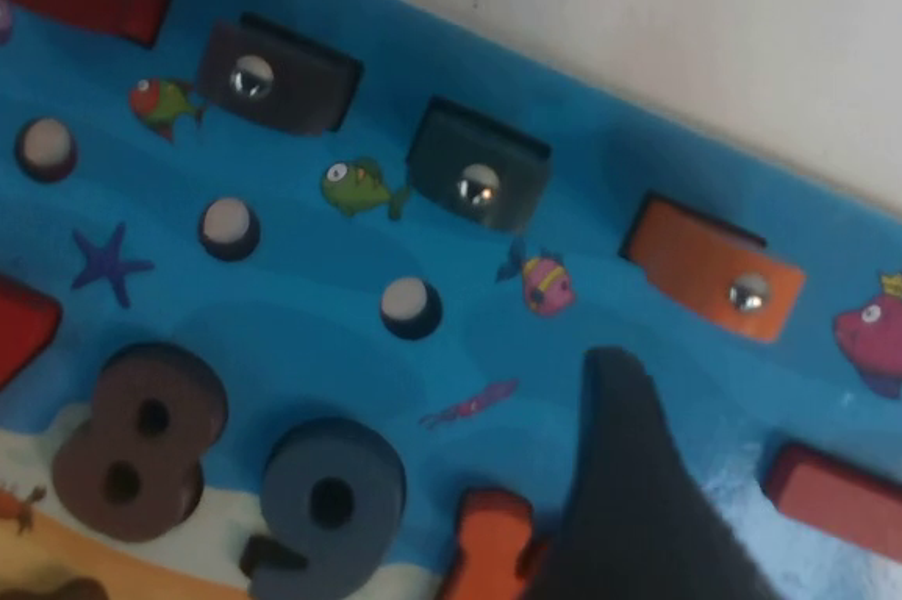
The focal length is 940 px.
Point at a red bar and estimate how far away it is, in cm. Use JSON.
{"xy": [846, 508], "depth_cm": 19.1}
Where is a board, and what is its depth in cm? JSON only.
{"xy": [308, 303], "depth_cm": 19.3}
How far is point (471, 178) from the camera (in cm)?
15.4
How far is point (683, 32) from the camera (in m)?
0.18
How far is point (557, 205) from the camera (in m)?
0.19
